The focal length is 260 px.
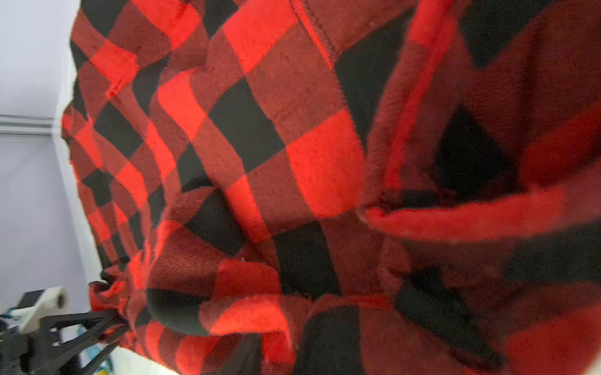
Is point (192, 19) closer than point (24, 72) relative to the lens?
Yes

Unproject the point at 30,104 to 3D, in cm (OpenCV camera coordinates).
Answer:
(-54.1, -15.6, 57.9)

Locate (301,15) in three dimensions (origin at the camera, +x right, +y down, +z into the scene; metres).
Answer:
(0.001, -0.066, 0.110)

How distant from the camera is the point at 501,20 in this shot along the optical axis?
0.221 feet

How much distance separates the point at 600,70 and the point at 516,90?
0.017 metres

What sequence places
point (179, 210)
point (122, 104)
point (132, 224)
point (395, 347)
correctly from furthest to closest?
point (132, 224) → point (122, 104) → point (179, 210) → point (395, 347)

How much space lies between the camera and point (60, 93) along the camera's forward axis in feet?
1.744

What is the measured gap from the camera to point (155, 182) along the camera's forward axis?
0.258 metres

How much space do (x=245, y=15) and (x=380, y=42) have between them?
2.76 inches

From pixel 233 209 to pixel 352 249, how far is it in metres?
0.087

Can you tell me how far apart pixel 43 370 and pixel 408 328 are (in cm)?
43.2

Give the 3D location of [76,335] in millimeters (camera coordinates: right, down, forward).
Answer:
(-299, 187, 373)

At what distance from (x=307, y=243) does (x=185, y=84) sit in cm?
11.7

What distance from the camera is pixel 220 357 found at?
16.9cm

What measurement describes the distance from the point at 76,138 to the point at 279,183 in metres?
0.329

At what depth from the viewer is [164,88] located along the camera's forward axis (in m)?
0.186

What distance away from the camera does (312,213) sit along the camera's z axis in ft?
0.453

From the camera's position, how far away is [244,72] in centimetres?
13.7

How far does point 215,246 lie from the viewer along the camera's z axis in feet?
0.549

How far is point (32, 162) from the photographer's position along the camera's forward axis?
2.007 ft

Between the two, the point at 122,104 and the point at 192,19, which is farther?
the point at 122,104

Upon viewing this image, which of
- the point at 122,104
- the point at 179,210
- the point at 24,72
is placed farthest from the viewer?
the point at 24,72

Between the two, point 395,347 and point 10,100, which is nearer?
point 395,347
